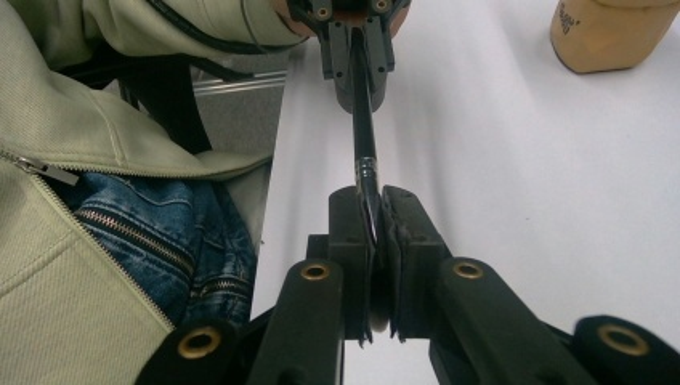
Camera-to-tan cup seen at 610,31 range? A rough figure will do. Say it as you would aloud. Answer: two hundred fifty-five millimetres
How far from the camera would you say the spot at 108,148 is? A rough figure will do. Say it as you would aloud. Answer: two hundred sixty-nine millimetres
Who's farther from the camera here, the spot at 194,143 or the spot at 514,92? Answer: the spot at 194,143
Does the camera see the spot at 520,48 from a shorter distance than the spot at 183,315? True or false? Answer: false
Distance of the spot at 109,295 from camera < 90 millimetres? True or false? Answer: false
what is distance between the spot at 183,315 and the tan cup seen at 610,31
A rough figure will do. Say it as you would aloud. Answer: three hundred eighty-six millimetres
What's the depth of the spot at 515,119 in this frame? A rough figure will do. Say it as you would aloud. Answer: two hundred seventy-seven millimetres
